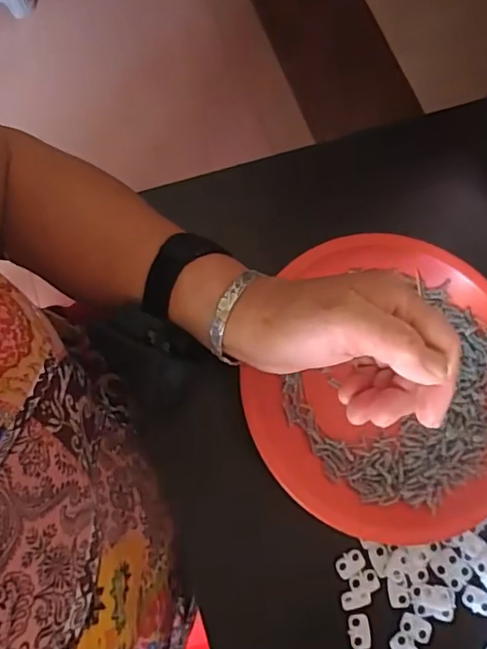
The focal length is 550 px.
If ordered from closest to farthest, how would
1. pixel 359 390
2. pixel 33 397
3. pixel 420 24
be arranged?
1. pixel 33 397
2. pixel 359 390
3. pixel 420 24

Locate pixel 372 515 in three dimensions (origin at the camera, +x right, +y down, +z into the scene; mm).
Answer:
(79, 116, 368)

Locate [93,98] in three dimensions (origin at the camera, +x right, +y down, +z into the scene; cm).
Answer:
(-46.2, -70.1, 157.6)

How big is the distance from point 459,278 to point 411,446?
12.2 cm

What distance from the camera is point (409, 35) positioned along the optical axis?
149.7 centimetres

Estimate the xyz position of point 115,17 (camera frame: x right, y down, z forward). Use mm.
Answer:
(-366, -881, 1436)

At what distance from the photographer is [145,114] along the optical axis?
5.342 ft

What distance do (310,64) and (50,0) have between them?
0.785 m

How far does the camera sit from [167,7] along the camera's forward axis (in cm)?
145.2

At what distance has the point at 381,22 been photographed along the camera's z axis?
4.864 feet

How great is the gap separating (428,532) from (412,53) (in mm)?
1535

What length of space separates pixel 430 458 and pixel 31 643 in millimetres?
264

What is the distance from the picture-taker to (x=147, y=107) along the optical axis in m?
1.614

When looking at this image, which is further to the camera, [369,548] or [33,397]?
[369,548]

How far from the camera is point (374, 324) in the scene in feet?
0.859

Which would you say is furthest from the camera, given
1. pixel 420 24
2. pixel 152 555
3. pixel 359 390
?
pixel 420 24

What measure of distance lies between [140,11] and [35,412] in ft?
4.974

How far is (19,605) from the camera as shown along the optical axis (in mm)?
240

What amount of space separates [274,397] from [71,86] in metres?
1.487

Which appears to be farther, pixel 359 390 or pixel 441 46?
pixel 441 46

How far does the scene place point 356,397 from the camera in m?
0.320

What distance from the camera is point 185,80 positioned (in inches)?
61.85

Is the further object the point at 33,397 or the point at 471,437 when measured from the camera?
the point at 471,437
